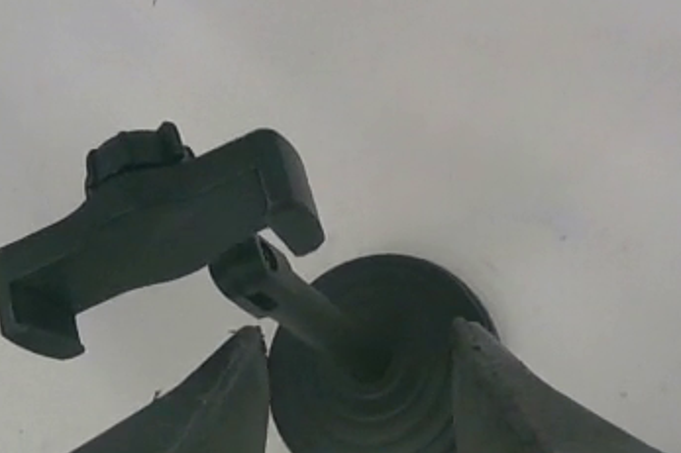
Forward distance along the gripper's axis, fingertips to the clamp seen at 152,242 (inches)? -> 1.4
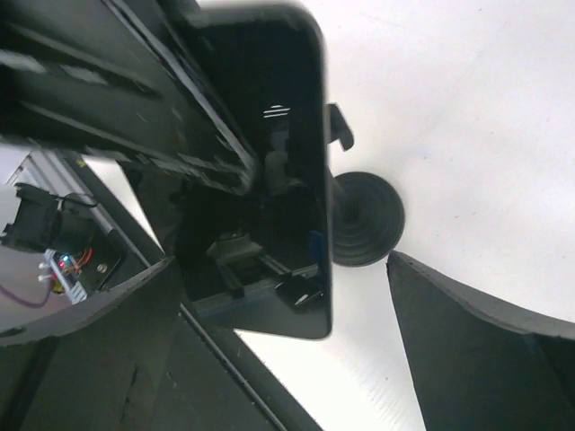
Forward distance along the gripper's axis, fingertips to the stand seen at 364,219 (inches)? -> 6.6
